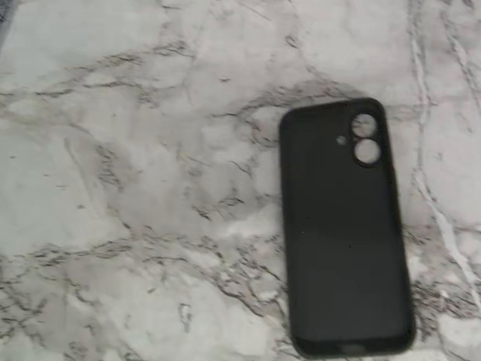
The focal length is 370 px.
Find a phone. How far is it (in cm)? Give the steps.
Location: (345, 256)
Edges: (284, 234), (401, 223)
Size in pixels = √((401 - 284)² + (234 - 223)²) = 118 px
True size ≈ 7.4 cm
Depth = focal length · true size / size in pixels = 370 · 7.4 / 118 = 23.2 cm
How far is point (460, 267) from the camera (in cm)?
22.5
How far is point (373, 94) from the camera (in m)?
0.263
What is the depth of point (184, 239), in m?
0.249
